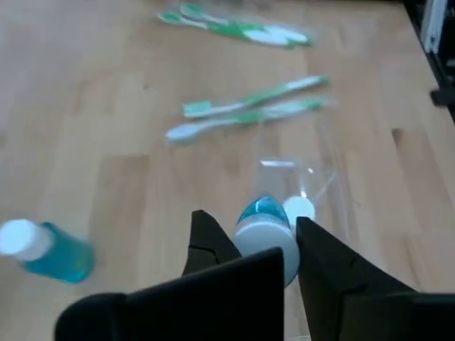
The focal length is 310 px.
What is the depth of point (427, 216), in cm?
33.0
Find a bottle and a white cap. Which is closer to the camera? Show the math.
Bottle: pixel (54, 256), depth ≈ 21.3 cm
White cap: pixel (21, 240), depth ≈ 18.6 cm
Depths: 18.6 < 21.3
Answer: white cap
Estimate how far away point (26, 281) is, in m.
0.25
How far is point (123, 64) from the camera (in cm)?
37.1
